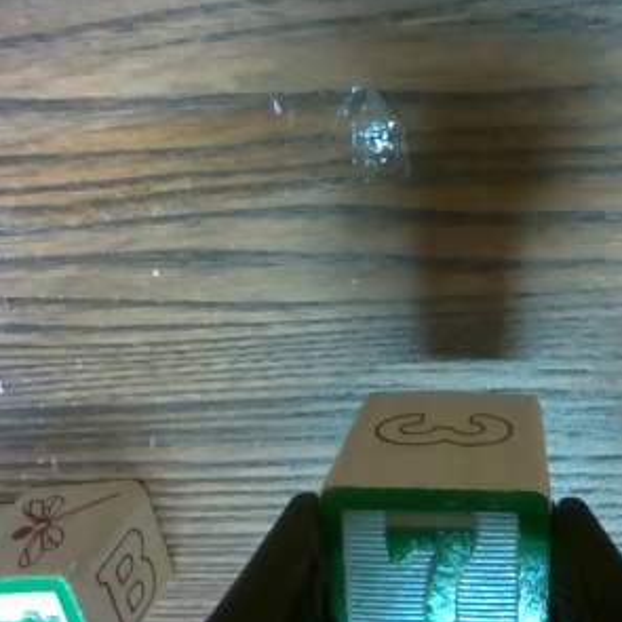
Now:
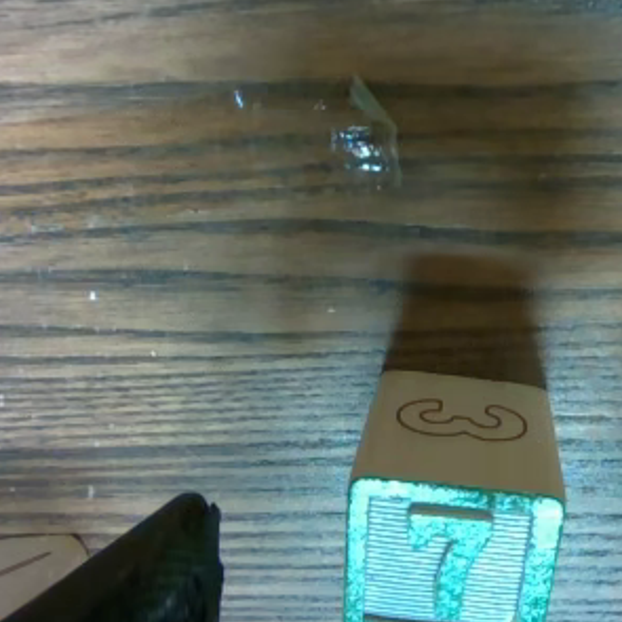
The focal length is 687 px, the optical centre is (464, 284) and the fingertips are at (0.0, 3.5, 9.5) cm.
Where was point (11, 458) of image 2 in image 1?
[86, 413]
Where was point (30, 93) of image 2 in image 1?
[107, 106]
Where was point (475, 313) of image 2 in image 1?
[475, 281]
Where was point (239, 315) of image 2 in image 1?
[277, 286]
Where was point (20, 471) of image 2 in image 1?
[93, 424]
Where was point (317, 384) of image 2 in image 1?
[342, 345]
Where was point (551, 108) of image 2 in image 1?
[531, 109]
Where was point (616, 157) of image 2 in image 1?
[588, 148]
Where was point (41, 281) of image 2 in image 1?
[113, 261]
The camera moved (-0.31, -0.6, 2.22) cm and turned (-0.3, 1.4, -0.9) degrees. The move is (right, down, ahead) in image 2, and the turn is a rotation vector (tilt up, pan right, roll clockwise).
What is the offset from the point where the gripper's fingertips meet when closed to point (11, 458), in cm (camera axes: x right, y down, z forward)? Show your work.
Same point in image 1: (86, 413)
Lens distortion: small
Without the rotation = (86, 413) rotated by (0.3, -1.4, 0.9) degrees = (62, 405)
Shift in y = 405 - 458 = -53 px
Pixels from centre = 405 - 284 = 121 px
Depth = (focal length · move down - pixels from centre · move ahead) / shift = (687 · (-0.6) - 121 · 2.22) / (-53) = (-412.2 - 268.62) / (-53) = -680.82 / (-53) = 12.8 cm
Right of the camera ≈ -8.6 cm
Down from the camera ≈ 3.3 cm
From the fingertips = (right, down, depth) - fingertips = (-8.6, 3.3, 12.8) - (0.0, 3.5, 9.5) = (-8.6, -0.2, 3.3) cm
Between the fingers? no
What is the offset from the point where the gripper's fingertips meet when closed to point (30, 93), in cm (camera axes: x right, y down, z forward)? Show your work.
Same point in image 1: (107, 106)
Lens distortion: small
Without the rotation = (107, 106) rotated by (0.3, -1.4, 0.9) degrees = (88, 94)
Shift in x = 88 - 30 = 58 px
Pixels from centre = 88 - 464 = -376 px
Depth = (focal length · move right - pixels from centre · move ahead) / shift = (687 · (-0.31) - (-376) · 2.22) / 58 = (-212.97 - (-834.72)) / 58 = 621.75 / 58 = 10.7 cm
Right of the camera = (x - centre x) · depth / focal length = (30 - 464) · 10.7 / 687 = -6.8 cm
Down from the camera = (y - centre y) · depth / focal length = (93 - 284) · 10.7 / 687 = -3.0 cm
From the fingertips = (right, down, depth) - fingertips = (-6.8, -3.0, 10.7) - (0.0, 3.5, 9.5) = (-6.8, -6.5, 1.2) cm
Between the fingers? no
